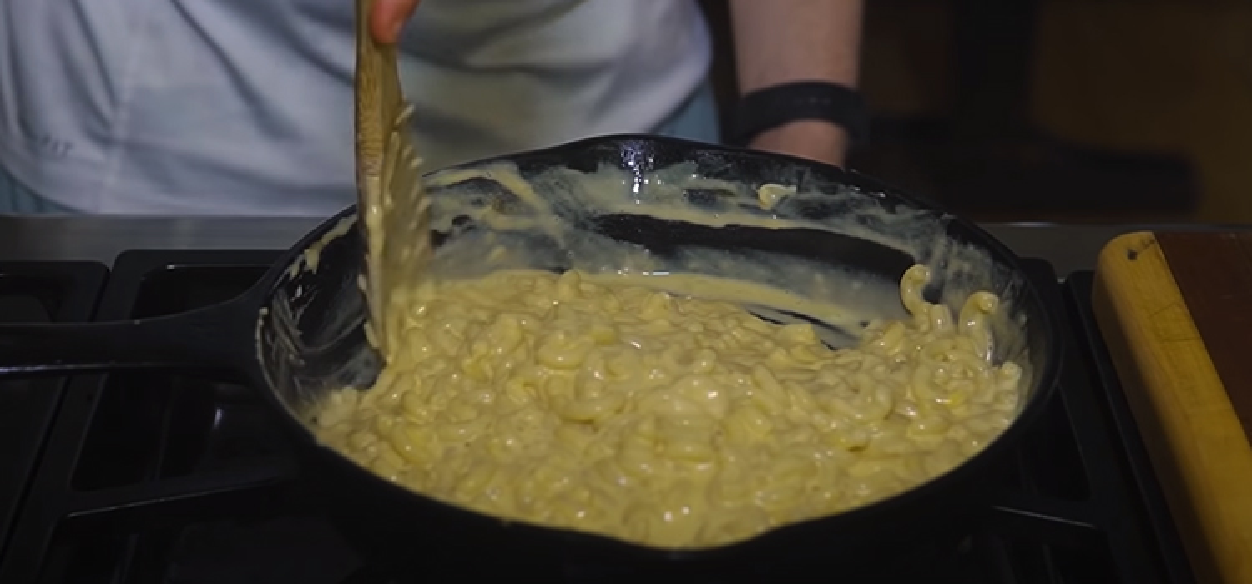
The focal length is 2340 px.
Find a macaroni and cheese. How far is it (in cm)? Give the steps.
Pixel: (668, 406)
Endpoints: (323, 406), (1014, 411)
Apparent size = √((1014 − 323)² + (411 − 406)²) = 691 px
Actual size ≈ 26.1 cm
Distance from the camera = focal length × actual size / apparent size = 2340 × 26.1 / 691 = 88.4 cm
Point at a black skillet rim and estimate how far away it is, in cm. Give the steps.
Pixel: (770, 534)
Endpoints: (256, 354), (1057, 361)
Apparent size = √((1057 − 256)² + (361 − 354)²) = 801 px
Actual size ≈ 28.1 cm
Distance from the camera = focal length × actual size / apparent size = 2340 × 28.1 / 801 = 82.1 cm
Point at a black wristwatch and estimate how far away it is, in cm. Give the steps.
Pixel: (800, 109)
Endpoints: (735, 112), (865, 105)
Apparent size = √((865 − 735)² + (112 − 105)²) = 130 px
Actual size ≈ 6.6 cm
Distance from the camera = focal length × actual size / apparent size = 2340 × 6.6 / 130 = 118.8 cm
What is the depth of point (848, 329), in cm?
99.7
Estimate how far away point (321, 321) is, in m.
0.930
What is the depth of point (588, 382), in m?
0.887
